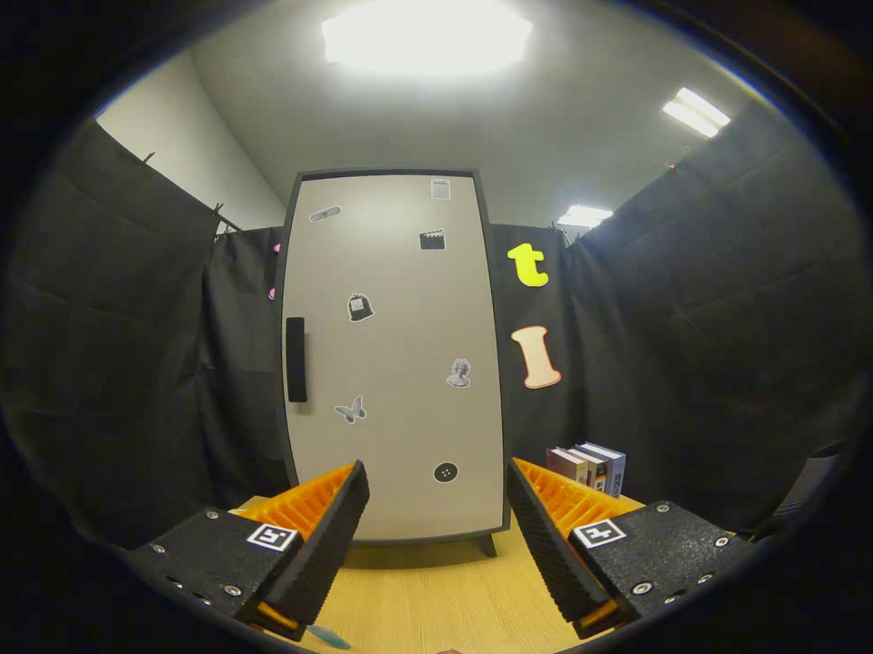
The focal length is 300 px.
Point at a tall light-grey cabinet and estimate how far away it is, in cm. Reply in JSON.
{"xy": [396, 354], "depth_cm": 42.5}
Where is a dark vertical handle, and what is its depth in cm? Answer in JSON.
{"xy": [296, 360], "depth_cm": 38.9}
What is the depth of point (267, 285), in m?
1.186
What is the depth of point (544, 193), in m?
2.379
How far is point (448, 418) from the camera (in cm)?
42.1
